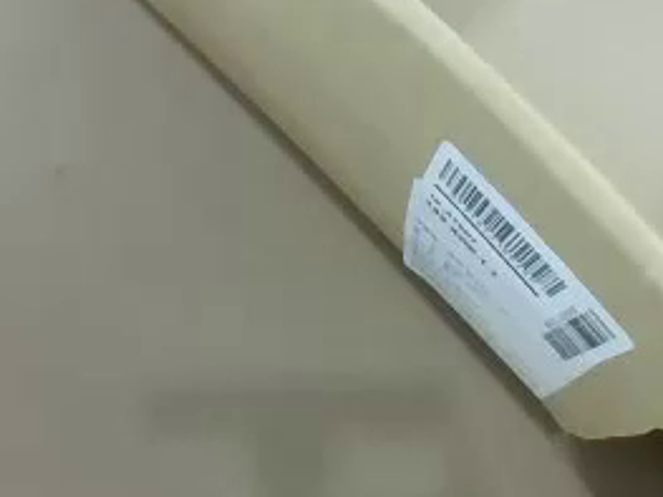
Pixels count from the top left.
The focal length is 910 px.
[request] I need to know which of the spot at (472, 480) and the spot at (644, 235) is farther from the camera. Tell me briefly.
[reply] I'd go with the spot at (472, 480).
[request] Determine whether the spot at (533, 198) is positioned at a distance of less than 0.087 m from the camera. Reply YES or NO.
[reply] NO.
[request] What distance separates the spot at (1, 281) from the camera? Tell me briefly.
[reply] About 0.257 m.
[request] What distance separates the spot at (59, 8) from the camera? Tell me briefly.
[reply] Approximately 0.276 m.
[request] What distance separates the spot at (500, 137) from the spot at (472, 480)? Tell me briefly.
[reply] Approximately 0.133 m.
